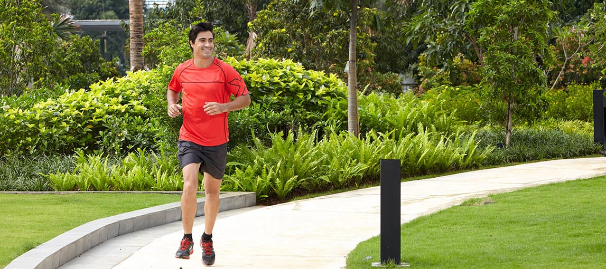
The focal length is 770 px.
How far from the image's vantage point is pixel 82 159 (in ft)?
37.2

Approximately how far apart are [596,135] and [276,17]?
11.1 meters

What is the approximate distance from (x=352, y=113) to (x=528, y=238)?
6.39m

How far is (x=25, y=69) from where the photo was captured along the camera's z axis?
1762cm

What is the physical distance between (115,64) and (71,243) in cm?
2067

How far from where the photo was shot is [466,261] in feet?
19.6

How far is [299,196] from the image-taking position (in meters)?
10.7

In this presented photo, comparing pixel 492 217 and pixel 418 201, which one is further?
pixel 418 201

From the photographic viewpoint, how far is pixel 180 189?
34.0 ft

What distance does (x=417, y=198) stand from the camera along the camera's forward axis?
10.1 metres

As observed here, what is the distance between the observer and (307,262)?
6361mm

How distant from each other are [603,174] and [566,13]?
23624 millimetres

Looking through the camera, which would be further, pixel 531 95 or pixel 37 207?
pixel 531 95

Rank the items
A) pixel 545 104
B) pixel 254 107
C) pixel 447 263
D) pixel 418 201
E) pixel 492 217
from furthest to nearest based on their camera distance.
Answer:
pixel 545 104, pixel 254 107, pixel 418 201, pixel 492 217, pixel 447 263

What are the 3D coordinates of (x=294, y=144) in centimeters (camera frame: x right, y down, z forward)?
(-13, 15, 1148)

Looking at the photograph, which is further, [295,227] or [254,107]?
[254,107]

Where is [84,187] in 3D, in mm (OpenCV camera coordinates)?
(-2950, 718, 10359)

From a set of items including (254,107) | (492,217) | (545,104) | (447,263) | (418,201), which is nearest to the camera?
(447,263)

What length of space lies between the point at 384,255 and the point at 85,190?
5705 millimetres

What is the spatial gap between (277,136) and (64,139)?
378 centimetres

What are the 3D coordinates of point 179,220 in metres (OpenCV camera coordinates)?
(-1.42, 0.98, 8.80)

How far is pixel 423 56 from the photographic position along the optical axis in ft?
61.4

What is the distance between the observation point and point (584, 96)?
21.5 m
